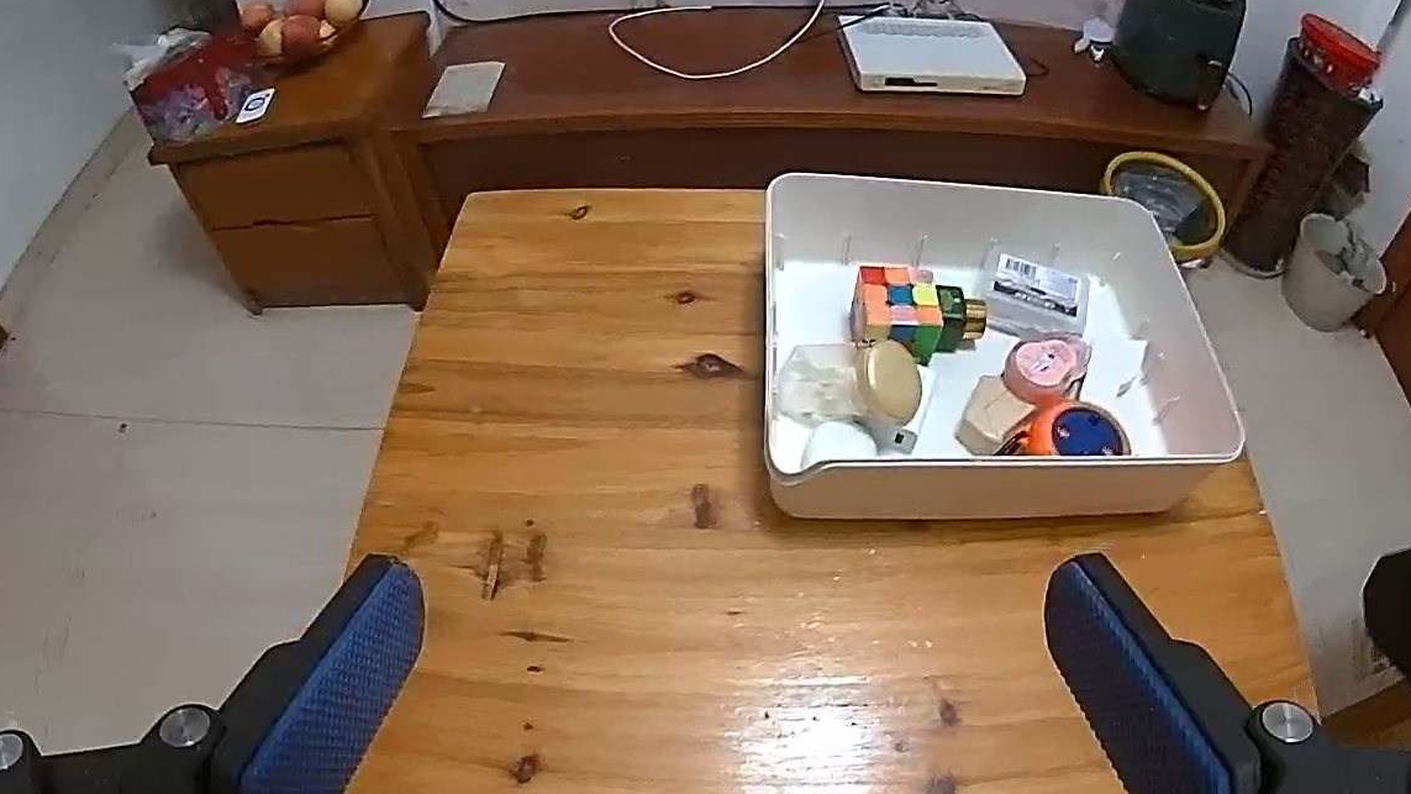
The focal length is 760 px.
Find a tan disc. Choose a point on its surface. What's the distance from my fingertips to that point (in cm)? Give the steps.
Where the fingertips would meet: pixel (726, 544), depth ≈ 13.1 cm
Tan disc: pixel (889, 377), depth ≈ 46.6 cm
Forward = object depth − fingertip depth = 46.6 − 13.1 = 33.5 cm
Right of the fingertips ≈ 10.1 cm
Down from the fingertips ≈ -1.6 cm
Total distance = √(forward² + right² + down²) = √(33.5² + 10.1² + (-1.6)²) = 35.0 cm
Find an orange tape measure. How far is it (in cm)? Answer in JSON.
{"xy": [1084, 432], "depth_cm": 46.4}
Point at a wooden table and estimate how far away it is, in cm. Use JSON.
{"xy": [603, 634], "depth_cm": 41.7}
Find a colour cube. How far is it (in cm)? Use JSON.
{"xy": [895, 313], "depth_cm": 50.2}
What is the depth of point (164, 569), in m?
1.04
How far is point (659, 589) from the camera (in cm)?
43.7
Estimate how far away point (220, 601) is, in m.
1.02
